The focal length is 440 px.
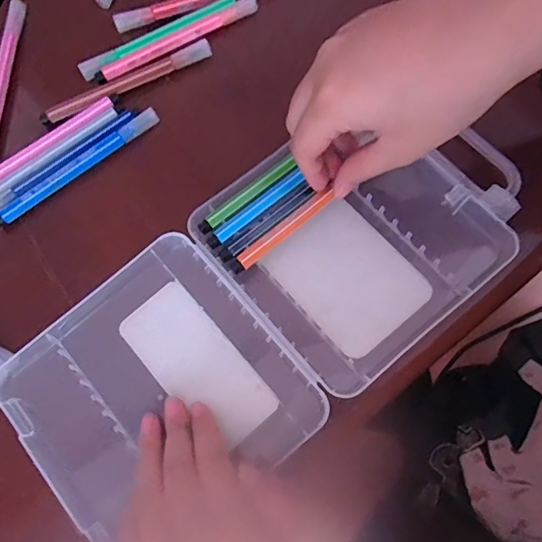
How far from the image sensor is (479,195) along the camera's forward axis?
0.969 ft

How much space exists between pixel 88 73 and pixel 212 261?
0.186 meters

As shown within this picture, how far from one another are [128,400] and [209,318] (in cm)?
7.2

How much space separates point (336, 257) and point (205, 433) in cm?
14.2

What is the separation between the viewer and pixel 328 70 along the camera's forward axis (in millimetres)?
226

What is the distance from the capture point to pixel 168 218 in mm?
314

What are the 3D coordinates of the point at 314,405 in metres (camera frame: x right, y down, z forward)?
(0.025, 0.078, 0.250)

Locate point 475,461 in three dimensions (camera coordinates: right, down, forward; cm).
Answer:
(12.2, 11.4, 25.3)

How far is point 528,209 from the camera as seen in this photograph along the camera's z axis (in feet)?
1.328

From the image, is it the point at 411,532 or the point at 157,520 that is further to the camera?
the point at 411,532

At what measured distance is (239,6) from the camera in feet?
1.204

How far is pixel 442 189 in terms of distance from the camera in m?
0.307

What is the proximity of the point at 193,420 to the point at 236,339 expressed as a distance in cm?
5.7

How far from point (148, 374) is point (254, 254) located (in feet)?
0.333

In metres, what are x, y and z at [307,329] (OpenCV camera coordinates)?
(0.023, 0.038, 0.278)

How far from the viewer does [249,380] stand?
10.59 inches

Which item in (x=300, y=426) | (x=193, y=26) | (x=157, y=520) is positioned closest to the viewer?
(x=157, y=520)

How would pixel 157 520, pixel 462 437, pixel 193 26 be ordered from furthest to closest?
pixel 193 26
pixel 462 437
pixel 157 520

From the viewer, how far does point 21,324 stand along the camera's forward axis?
292 millimetres

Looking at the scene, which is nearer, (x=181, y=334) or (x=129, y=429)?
(x=129, y=429)

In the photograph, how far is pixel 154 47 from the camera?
360 millimetres

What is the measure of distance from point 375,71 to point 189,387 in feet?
0.649

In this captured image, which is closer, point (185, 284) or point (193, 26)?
point (185, 284)
